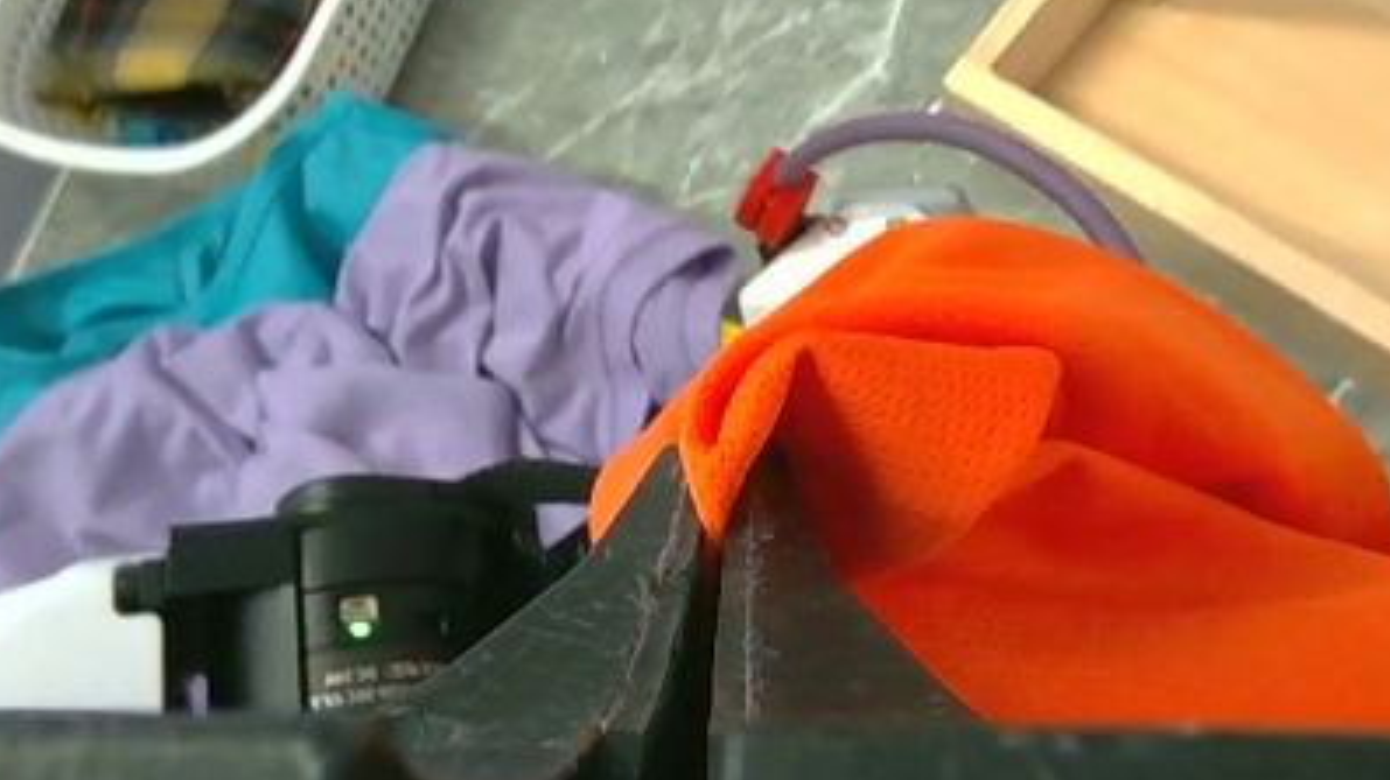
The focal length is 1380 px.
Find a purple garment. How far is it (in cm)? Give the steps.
Position in the image: (516, 313)
Edge pixels: (33, 404), (733, 259)
Size in pixels = √((733 − 33)² + (404 − 259)²) = 715 px
Actual size ≈ 31.6 cm
Distance = focal length × actual size / size in pixels = 1380 × 31.6 / 715 = 61.0 cm
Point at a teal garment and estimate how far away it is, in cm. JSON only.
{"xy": [267, 243], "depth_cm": 61.3}
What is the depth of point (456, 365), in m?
0.579
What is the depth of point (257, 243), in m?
0.615
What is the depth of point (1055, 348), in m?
0.153
